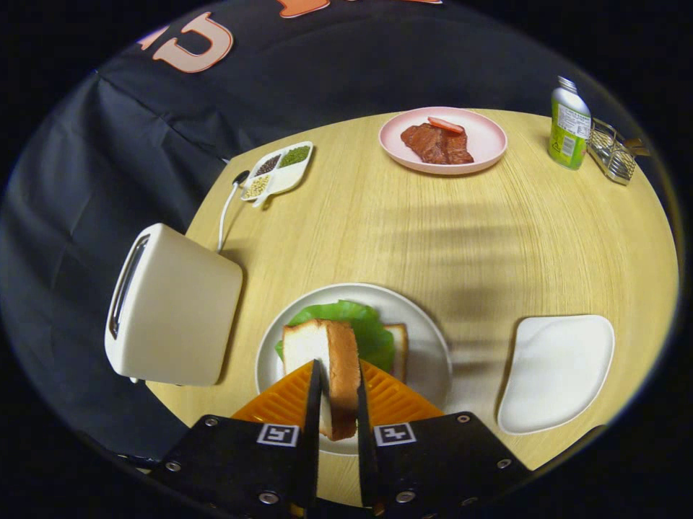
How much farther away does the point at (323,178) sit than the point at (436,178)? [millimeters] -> 91
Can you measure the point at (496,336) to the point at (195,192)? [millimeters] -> 1083
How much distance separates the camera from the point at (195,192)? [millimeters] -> 816
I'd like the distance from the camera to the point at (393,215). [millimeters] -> 296
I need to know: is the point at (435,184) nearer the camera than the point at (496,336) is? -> No
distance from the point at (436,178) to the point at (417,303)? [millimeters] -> 203
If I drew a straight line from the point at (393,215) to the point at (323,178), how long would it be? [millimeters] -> 169
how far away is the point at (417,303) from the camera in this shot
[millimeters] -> 232
